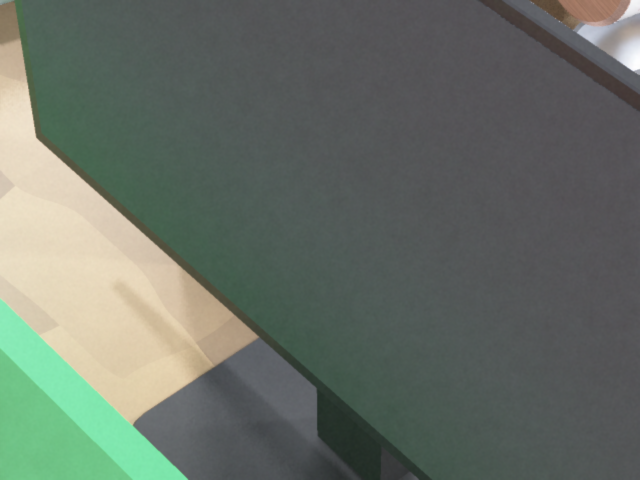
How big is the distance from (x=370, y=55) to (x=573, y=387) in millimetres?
175

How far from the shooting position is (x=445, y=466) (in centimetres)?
101.5

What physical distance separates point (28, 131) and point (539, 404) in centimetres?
55.0

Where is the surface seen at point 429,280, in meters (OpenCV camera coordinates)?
(0.052, 0.019, 0.930)

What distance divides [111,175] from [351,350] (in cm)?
21.7

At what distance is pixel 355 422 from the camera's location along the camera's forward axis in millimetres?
1074

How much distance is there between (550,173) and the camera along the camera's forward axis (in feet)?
2.646

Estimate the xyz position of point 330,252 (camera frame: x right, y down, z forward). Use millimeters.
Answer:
(5, 6, 995)

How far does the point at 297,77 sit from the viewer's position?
93.1cm

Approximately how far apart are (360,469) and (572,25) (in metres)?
0.435

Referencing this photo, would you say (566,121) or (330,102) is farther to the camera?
(330,102)

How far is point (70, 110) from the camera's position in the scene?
45.88 inches

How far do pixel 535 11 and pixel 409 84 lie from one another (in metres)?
0.103

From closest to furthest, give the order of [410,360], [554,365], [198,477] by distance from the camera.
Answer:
1. [554,365]
2. [410,360]
3. [198,477]

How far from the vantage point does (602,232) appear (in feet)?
2.620

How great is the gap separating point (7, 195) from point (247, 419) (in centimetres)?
25.8

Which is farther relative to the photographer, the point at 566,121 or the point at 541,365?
the point at 541,365

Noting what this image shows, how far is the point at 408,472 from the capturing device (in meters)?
1.129

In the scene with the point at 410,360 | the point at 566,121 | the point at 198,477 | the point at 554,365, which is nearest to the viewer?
the point at 566,121

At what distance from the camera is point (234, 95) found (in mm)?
991

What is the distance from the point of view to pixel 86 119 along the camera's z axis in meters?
1.153

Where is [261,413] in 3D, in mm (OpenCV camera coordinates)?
(-35, 103, 1159)
